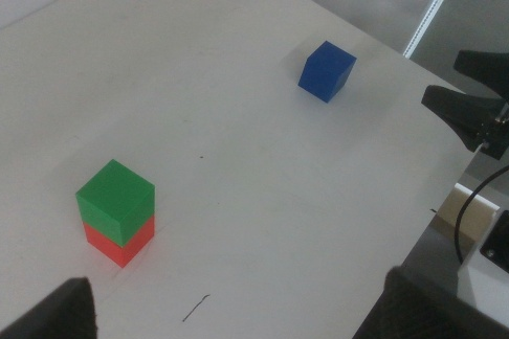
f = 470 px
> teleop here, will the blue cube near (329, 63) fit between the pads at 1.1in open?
no
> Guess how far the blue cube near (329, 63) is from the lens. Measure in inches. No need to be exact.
25in
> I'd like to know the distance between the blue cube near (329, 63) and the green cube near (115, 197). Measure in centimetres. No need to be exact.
36cm
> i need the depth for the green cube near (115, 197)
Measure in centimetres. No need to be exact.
42cm
